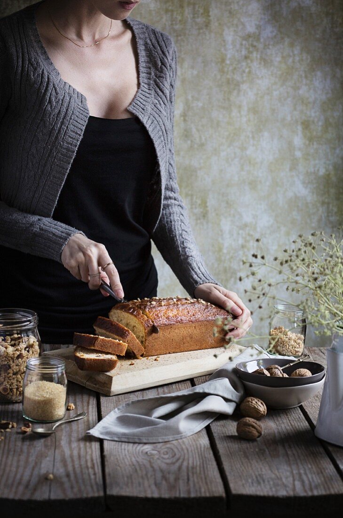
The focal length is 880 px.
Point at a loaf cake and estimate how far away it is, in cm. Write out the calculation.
Position in the image: (171, 324)
Edges: (109, 316), (223, 333)
Size in the image = sqrt((223 - 109)**2 + (333 - 316)**2) = 115 px
True size ~ 21.6 cm
Distance = focal length * true size / size in the image = 880 * 21.6 / 115 = 165.3 cm
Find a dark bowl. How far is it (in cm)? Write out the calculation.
Position in the image: (276, 381)
Edges: (237, 371), (323, 373)
Size in the image = sqrt((323 - 237)**2 + (373 - 371)**2) = 86 px
True size ~ 13.8 cm
Distance = focal length * true size / size in the image = 880 * 13.8 / 86 = 141.2 cm
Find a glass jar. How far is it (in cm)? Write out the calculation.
Position in the image: (44, 390)
Edges: (43, 422), (46, 357)
Size in the image = sqrt((46 - 43)**2 + (422 - 357)**2) = 65 px
True size ~ 9.8 cm
Distance = focal length * true size / size in the image = 880 * 9.8 / 65 = 132.7 cm
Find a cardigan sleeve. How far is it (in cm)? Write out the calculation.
Position in the image: (178, 219)
Edges: (172, 43), (191, 296)
Size in the image = sqrt((191 - 172)**2 + (296 - 43)**2) = 254 px
True size ~ 54.0 cm
Distance = focal length * true size / size in the image = 880 * 54.0 / 254 = 187.1 cm
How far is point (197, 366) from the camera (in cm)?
153.9
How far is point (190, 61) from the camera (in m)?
2.500
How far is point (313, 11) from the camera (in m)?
2.543
